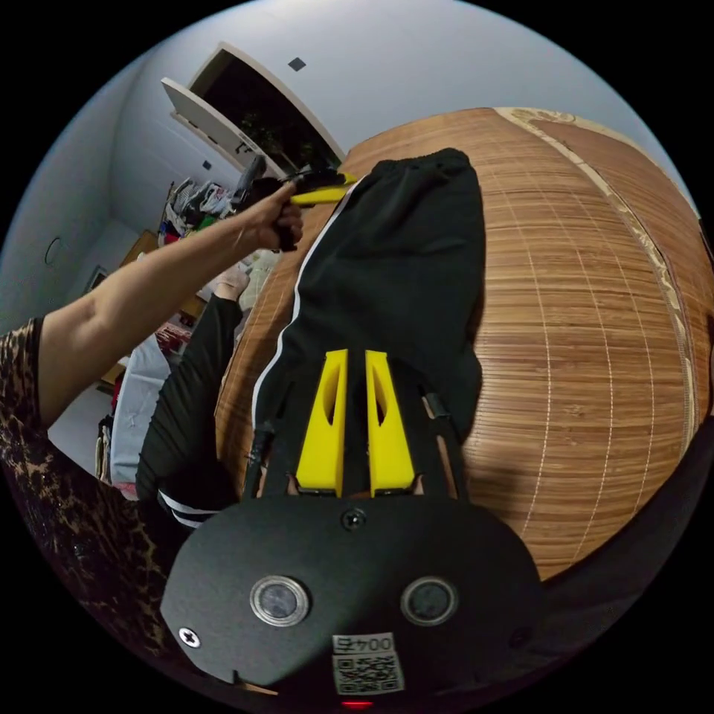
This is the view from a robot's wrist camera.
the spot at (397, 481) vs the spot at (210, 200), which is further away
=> spot at (210, 200)
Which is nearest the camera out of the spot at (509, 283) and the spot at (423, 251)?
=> spot at (509, 283)
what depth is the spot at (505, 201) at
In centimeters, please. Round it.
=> 23
